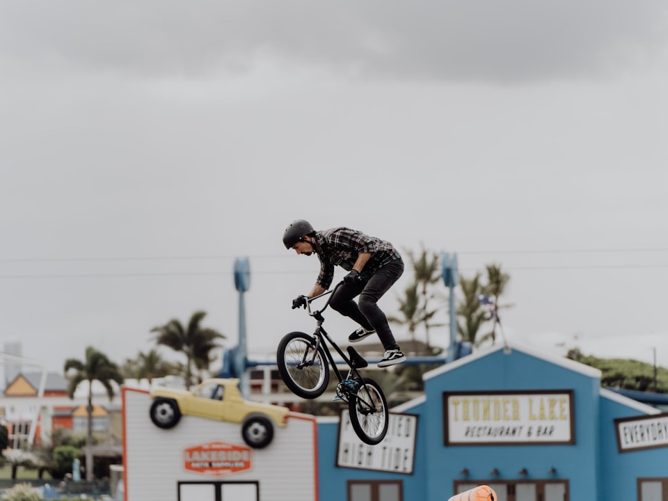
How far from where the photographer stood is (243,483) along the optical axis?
45004 millimetres

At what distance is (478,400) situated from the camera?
146ft

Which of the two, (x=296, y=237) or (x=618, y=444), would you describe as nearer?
(x=296, y=237)

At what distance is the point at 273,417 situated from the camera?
1785 inches

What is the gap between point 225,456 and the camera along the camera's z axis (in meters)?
45.2

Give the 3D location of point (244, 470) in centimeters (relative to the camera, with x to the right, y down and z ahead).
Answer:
(-338, 830, 4507)

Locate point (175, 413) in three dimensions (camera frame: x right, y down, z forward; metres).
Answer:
(-5.99, 6.14, 44.88)

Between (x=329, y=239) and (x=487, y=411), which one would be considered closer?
(x=329, y=239)

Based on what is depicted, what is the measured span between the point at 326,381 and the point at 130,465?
32.2m

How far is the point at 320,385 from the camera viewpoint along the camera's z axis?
14875 mm

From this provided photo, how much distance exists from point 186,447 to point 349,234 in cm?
3217

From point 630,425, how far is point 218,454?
15.5 meters

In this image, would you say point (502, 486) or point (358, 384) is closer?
point (358, 384)

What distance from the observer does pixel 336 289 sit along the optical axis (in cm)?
1468

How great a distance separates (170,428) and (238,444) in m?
2.65

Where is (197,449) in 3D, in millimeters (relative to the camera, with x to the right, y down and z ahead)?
(-5161, 7500, 45006)

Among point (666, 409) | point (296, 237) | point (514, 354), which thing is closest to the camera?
point (296, 237)

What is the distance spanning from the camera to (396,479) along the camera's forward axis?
45.7 metres

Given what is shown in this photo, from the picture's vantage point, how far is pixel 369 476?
4544 centimetres

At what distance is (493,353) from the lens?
43962 millimetres

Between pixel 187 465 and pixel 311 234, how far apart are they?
3224cm

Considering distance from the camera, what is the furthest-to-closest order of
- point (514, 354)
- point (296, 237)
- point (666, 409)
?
point (666, 409) → point (514, 354) → point (296, 237)

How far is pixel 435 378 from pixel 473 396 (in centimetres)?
156
